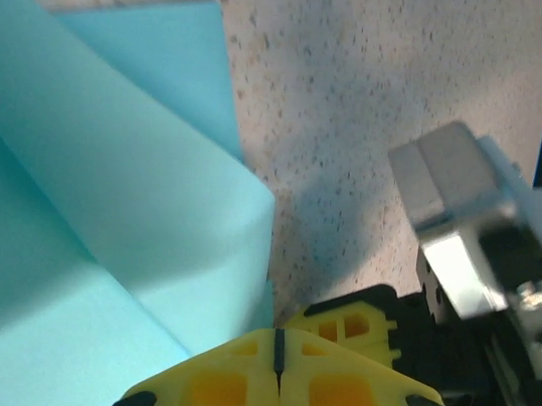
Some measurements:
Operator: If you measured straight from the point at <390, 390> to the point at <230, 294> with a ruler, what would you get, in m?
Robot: roughly 0.077m
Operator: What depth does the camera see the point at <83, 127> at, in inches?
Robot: roughly 3.6in
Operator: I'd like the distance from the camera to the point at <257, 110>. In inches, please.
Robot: roughly 5.3in
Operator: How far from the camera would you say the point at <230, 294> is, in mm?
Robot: roughly 132mm
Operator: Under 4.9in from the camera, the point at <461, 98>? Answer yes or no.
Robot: no
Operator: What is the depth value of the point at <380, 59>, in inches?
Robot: roughly 7.3in
